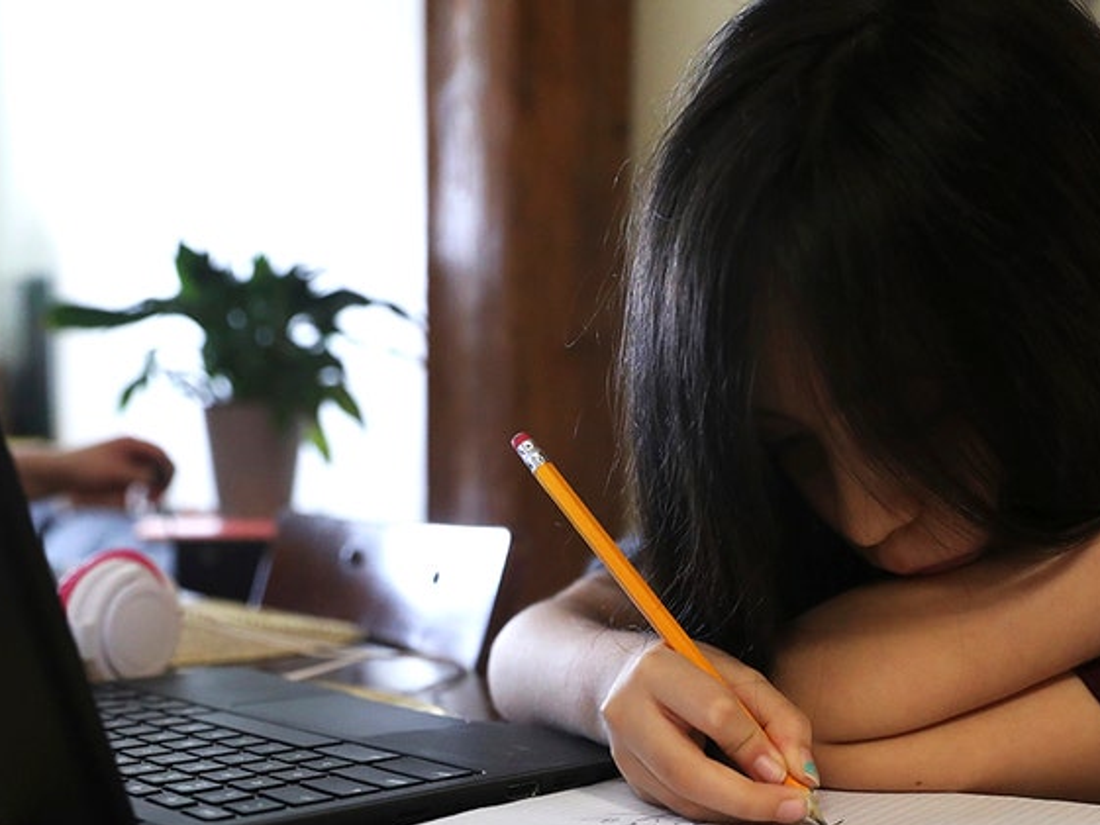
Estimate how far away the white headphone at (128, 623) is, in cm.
89.5
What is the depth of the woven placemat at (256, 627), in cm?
112.4
